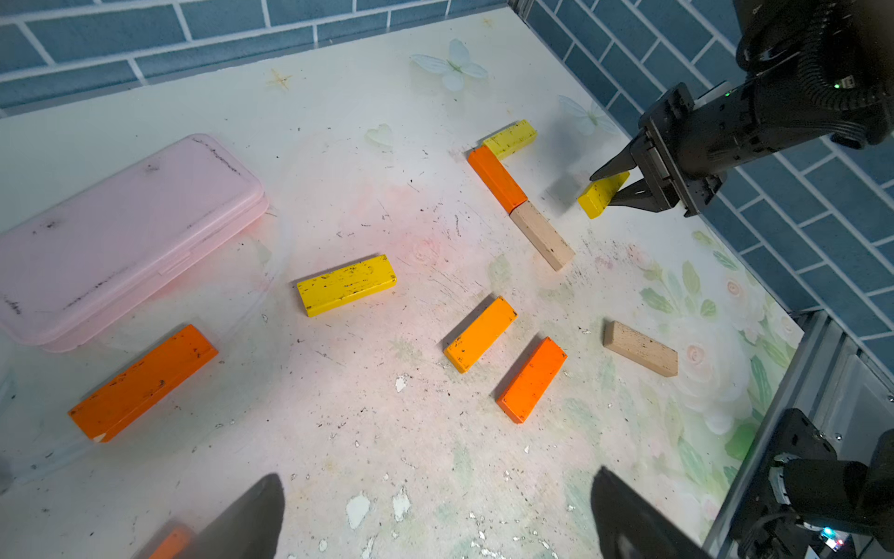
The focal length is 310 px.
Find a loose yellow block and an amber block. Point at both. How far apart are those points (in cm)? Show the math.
Loose yellow block: pixel (346, 285), depth ≈ 29.7 cm
Amber block: pixel (479, 334), depth ≈ 31.4 cm
Difference across the image ≈ 13.6 cm
Depth difference = 31.4 − 29.7 = 1.7 cm
Total distance = √(difference across the image² + depth difference²) = √(13.6² + 1.7²) = 13.7 cm
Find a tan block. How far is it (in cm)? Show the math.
Pixel: (541, 235)
Edges: (517, 206), (566, 263)
Size in pixels = √((566 − 517)² + (263 − 206)²) = 75 px
Physical size ≈ 8.7 cm
Depth = focal length × physical size ÷ size in pixels = 310 × 8.7 ÷ 75 = 36.0 cm
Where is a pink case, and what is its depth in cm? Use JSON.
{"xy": [126, 232], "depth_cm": 24.9}
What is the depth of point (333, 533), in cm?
24.2
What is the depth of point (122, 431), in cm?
22.9
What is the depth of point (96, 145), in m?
0.296
